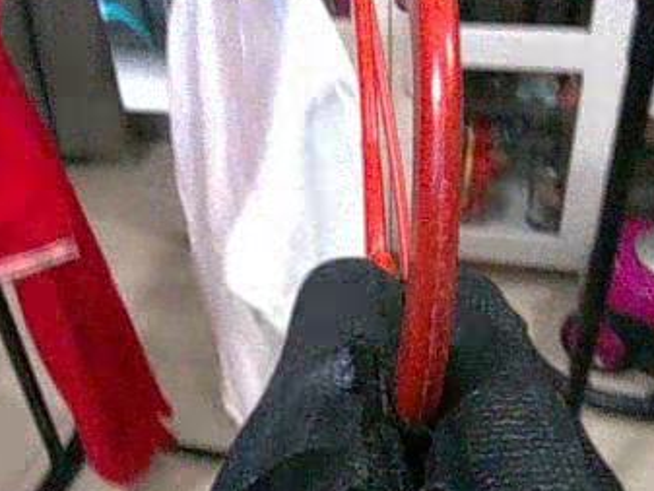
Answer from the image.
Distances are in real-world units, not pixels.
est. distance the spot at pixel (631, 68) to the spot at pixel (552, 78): 596 mm
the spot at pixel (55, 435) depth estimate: 1033 mm
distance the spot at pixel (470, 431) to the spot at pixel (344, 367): 12 mm
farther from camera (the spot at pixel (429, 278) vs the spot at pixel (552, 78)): the spot at pixel (552, 78)
